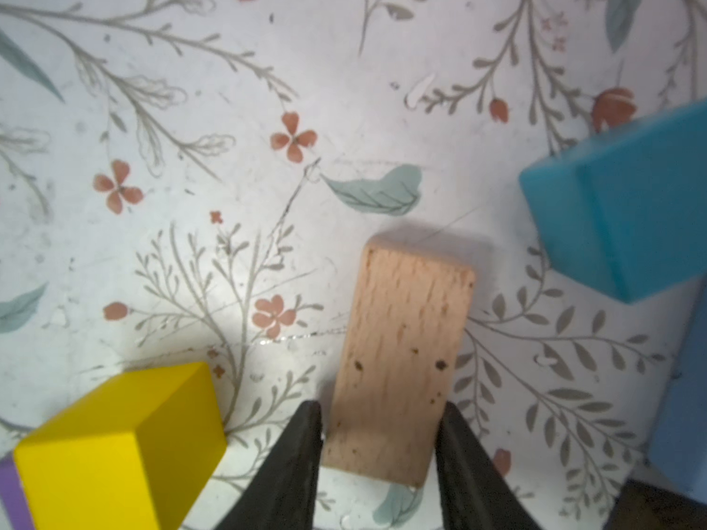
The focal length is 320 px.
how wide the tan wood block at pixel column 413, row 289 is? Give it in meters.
0.029 m

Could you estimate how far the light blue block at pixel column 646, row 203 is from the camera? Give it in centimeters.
6.0 cm

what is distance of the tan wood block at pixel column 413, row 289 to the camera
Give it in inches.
3.1 in

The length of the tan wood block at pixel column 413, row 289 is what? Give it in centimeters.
5.9 cm

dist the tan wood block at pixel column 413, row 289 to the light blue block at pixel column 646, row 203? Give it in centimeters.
4.9 cm

